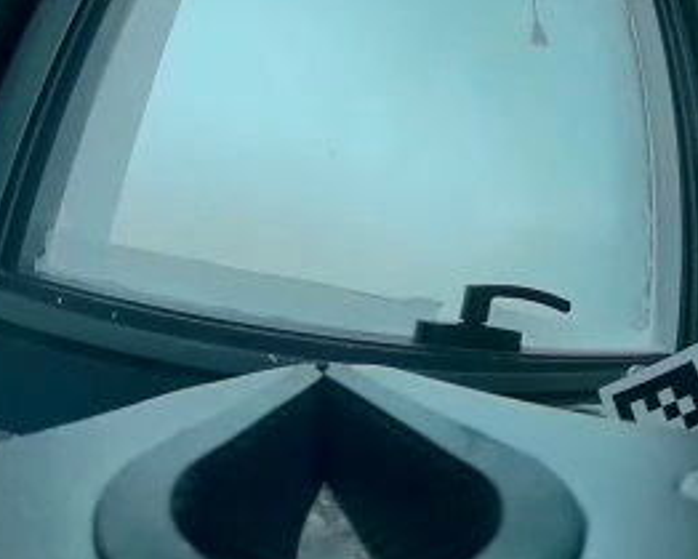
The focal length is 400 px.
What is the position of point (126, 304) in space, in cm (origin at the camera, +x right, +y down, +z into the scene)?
(-14.9, 2.2, 25.4)

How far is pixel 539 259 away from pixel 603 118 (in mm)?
265

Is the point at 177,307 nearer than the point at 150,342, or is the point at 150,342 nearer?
the point at 150,342

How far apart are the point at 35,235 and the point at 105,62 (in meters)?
0.16

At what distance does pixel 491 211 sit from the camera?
0.43 m

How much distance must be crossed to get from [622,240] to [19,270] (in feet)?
2.27

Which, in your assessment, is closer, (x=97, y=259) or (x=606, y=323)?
(x=97, y=259)

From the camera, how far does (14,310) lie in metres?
0.21

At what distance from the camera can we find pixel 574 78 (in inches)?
19.47

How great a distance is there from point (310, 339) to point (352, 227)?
0.395 feet

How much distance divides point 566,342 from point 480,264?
0.550ft

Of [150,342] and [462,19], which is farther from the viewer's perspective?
[462,19]

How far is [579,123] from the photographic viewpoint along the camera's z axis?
495mm

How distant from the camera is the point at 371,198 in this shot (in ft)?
1.24

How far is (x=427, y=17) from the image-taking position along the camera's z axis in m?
0.40

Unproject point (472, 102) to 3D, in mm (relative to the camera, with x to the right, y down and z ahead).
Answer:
(146, -197, 423)

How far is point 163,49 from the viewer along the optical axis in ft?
0.98

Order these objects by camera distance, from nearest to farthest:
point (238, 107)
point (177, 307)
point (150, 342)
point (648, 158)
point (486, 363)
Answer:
point (150, 342)
point (177, 307)
point (238, 107)
point (486, 363)
point (648, 158)

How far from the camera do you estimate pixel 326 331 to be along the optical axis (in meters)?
0.34

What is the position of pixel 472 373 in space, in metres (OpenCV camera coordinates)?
(0.105, 0.083, 0.349)

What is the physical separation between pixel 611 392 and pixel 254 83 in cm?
36.4

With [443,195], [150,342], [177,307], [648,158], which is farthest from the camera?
[648,158]

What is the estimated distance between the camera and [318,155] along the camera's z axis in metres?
0.36
